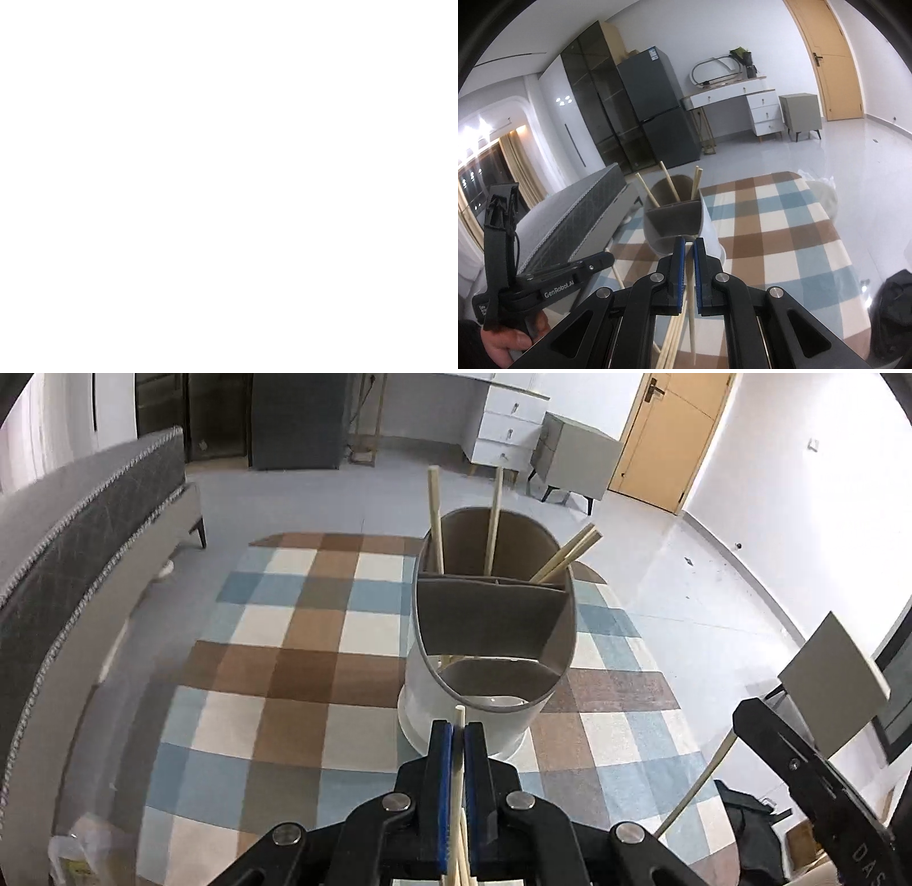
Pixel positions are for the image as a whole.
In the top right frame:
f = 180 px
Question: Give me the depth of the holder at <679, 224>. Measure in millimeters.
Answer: 299 millimeters.

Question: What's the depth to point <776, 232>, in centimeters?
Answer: 33.8 centimeters.

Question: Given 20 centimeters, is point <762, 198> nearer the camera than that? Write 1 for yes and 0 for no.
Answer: 0

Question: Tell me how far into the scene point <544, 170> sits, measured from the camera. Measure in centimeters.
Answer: 233.6 centimeters.

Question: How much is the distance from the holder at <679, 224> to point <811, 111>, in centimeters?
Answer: 180.8 centimeters.

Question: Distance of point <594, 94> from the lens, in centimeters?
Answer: 172.4 centimeters.

